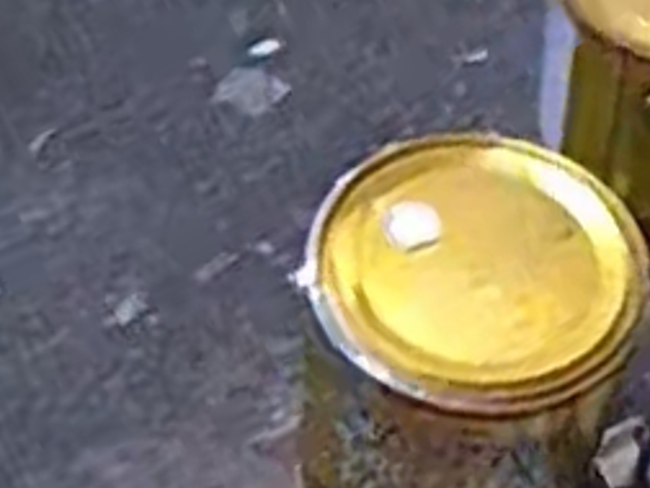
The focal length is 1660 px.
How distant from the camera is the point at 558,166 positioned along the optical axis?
811 millimetres

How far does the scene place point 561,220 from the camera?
31.68 inches

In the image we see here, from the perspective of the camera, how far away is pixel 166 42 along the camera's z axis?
119.9 centimetres

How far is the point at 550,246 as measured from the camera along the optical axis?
2.626ft

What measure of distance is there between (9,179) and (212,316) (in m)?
0.181

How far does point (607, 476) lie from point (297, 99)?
13.94 inches

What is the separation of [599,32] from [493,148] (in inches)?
5.39

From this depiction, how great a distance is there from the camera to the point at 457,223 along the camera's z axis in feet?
2.662

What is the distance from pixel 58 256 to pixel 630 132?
0.379 m

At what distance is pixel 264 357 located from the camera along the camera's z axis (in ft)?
3.306

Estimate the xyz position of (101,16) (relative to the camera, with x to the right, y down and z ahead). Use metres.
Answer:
(-0.162, -0.165, 1.223)

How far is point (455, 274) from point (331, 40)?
42.4cm

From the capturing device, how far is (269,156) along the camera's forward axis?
1.134 meters

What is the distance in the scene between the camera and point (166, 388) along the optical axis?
100.6cm

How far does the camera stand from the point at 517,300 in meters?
0.790

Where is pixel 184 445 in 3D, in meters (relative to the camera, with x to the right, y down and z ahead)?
(-0.082, 0.118, 0.976)

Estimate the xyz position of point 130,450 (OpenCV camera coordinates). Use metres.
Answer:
(-0.114, 0.121, 0.977)

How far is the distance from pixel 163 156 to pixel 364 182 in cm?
33.9
